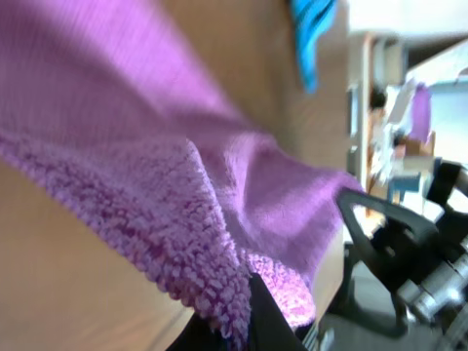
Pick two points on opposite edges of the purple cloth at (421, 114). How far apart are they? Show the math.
Physical size ≈ 27.8 cm
Edges: (419, 139), (424, 86)
Size in pixels = √((424 − 419)² + (139 − 86)²) = 53 px
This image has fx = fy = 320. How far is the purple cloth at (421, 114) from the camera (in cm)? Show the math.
Depth = focal length × physical size / size in pixels = 320 × 27.8 / 53 = 167.8 cm
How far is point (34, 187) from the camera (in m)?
0.18
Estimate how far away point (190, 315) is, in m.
0.31
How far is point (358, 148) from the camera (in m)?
1.17
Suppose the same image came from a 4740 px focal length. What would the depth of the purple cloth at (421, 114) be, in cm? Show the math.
Depth = focal length × physical size / size in pixels = 4740 × 27.8 / 53 = 2486.3 cm
